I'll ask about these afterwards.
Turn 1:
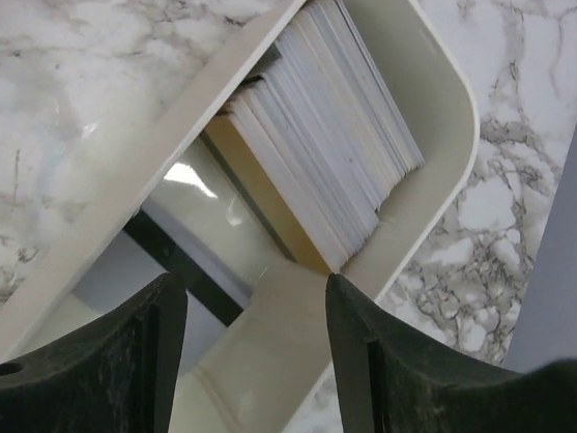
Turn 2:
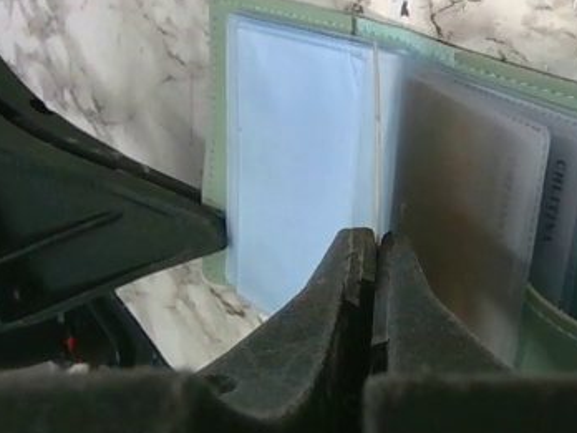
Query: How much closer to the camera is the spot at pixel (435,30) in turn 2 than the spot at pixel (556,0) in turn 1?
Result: 15 cm.
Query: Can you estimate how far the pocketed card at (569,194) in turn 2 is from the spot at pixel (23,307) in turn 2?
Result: 19 cm.
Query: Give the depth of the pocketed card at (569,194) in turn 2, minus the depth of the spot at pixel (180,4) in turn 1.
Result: -7 cm.
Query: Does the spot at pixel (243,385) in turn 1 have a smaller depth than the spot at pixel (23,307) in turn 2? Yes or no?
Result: Yes.
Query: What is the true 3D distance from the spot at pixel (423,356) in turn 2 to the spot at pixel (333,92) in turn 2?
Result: 12 cm.
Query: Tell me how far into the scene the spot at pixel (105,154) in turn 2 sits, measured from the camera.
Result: 26 cm.
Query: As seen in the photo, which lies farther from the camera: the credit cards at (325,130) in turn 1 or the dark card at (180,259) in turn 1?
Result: The dark card.
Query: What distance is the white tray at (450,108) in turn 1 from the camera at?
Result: 20 cm.
